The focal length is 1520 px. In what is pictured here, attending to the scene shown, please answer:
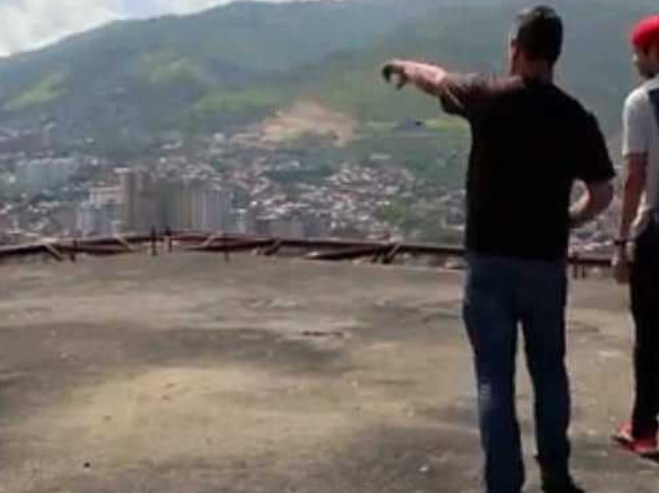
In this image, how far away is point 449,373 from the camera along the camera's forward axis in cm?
832

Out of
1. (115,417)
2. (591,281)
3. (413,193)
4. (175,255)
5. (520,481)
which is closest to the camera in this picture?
(520,481)

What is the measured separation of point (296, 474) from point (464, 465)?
27.7 inches

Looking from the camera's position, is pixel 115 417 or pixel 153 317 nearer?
pixel 115 417

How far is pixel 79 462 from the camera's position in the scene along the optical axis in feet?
20.9

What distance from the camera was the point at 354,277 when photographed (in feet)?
41.4

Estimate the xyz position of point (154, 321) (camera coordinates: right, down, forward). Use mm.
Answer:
(-1183, 506, 10349)

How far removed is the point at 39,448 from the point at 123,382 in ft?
4.94

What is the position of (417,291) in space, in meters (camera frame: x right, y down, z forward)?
(0.68, 0.35, 11.71)

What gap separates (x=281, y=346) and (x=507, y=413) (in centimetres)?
394

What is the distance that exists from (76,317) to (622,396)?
442 centimetres

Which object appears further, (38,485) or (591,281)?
(591,281)

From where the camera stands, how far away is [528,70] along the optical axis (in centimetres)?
530

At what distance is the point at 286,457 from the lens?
6.39 metres

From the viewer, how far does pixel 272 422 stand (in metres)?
7.05

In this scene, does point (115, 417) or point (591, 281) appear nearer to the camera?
point (115, 417)

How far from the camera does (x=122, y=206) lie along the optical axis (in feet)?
66.4

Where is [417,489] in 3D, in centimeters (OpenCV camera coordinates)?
(34, 95, 591)

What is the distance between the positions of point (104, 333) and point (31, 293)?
2567 mm

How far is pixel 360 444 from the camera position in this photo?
6.62 metres

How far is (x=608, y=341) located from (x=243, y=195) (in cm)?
1986

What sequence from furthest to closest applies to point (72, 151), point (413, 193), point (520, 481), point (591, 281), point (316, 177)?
point (72, 151), point (316, 177), point (413, 193), point (591, 281), point (520, 481)

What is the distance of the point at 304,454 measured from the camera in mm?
6430
